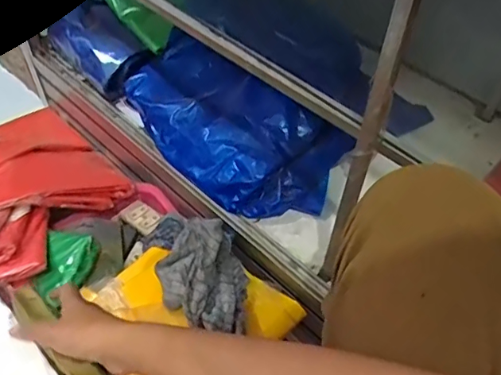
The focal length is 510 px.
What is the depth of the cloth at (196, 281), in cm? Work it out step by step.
Edges: (176, 213), (218, 331)
True size ≈ 14.7 cm
Size in pixels = √((218 − 176)² + (331 − 213)²) = 125 px
Distance from the camera = focal length × true size ÷ size in pixels = 510 × 14.7 ÷ 125 = 60.0 cm
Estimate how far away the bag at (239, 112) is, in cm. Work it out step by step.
Edges: (127, 79), (324, 202)
True size ≈ 33.0 cm
Size in pixels = √((324 − 127)² + (202 − 79)²) = 232 px
Distance from the camera = focal length × true size ÷ size in pixels = 510 × 33.0 ÷ 232 = 72.5 cm
